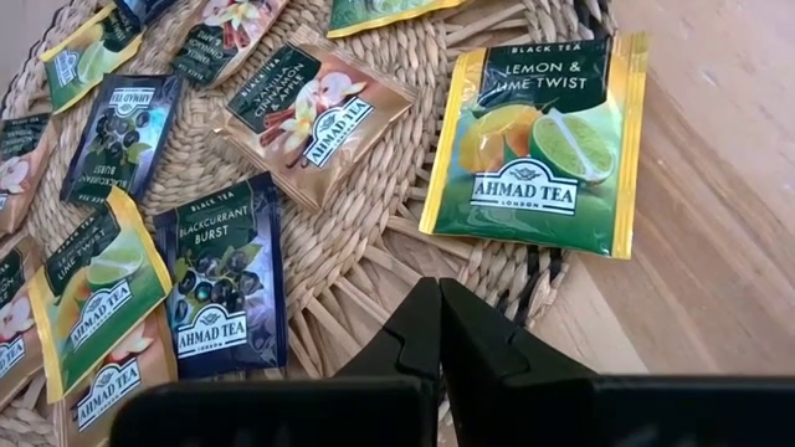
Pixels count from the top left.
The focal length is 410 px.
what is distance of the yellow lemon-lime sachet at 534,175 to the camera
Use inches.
Approximately 5.1 inches
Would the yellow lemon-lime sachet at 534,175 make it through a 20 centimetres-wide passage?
Yep
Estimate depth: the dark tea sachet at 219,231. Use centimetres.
Approximately 16.6 centimetres
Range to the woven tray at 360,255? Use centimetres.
Approximately 14.7 centimetres
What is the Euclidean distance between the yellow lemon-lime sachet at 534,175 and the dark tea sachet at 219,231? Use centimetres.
Approximately 12.4 centimetres
